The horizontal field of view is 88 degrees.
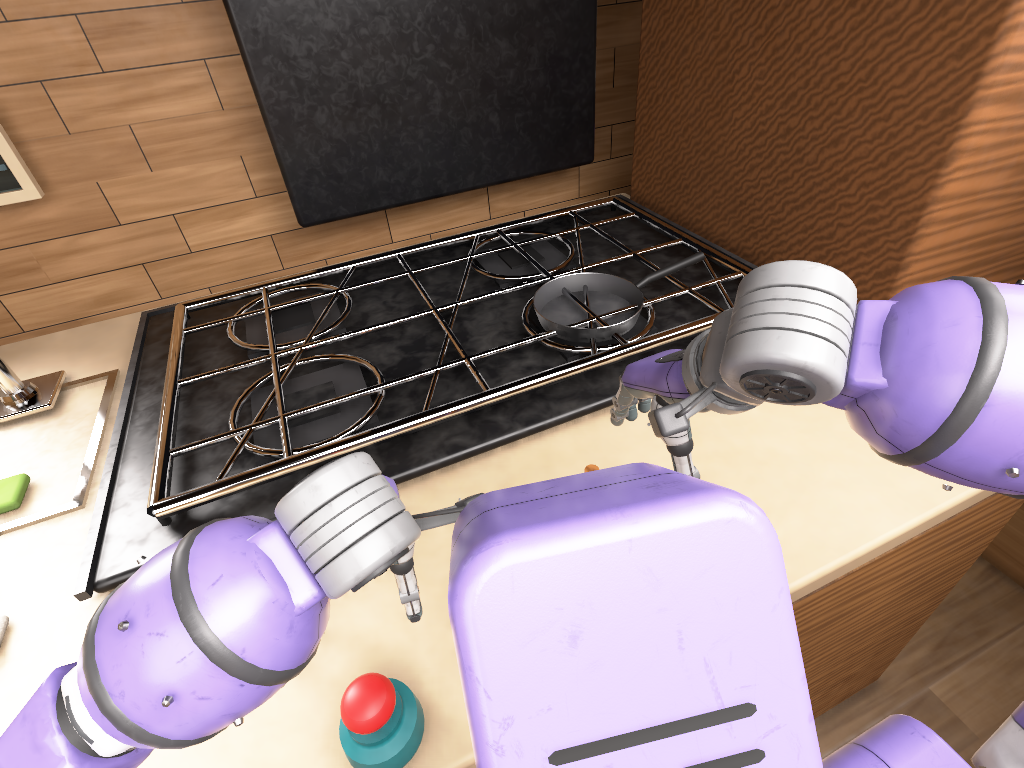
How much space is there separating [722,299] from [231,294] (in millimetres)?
1209

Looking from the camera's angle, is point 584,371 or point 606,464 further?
point 584,371

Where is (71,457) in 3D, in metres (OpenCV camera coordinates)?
(-0.843, 0.141, 1.018)

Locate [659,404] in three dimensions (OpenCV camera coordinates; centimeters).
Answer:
(12.2, 1.7, 44.0)

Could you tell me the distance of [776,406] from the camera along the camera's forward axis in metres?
0.98

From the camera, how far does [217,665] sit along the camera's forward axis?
287 mm

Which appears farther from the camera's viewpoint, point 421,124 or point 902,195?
point 421,124

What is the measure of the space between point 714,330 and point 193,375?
1146 mm

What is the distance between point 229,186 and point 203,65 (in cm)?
33.2

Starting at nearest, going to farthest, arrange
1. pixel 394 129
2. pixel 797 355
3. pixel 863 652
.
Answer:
pixel 797 355 < pixel 863 652 < pixel 394 129

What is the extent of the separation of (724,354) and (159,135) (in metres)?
1.83

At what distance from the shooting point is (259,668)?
0.30 m

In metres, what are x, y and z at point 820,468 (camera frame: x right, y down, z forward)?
(0.498, 0.136, 0.858)

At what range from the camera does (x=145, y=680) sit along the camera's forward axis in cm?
28.4

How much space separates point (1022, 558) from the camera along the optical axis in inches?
61.82

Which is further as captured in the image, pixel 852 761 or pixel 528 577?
pixel 852 761

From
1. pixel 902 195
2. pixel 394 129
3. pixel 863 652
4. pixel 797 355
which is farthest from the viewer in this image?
pixel 394 129

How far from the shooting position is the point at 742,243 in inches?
54.91

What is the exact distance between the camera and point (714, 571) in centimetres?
18.0

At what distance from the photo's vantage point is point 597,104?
6.668ft

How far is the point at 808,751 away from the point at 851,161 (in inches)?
47.06

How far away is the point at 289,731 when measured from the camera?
61.9 centimetres

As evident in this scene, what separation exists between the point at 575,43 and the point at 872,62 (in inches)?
37.83
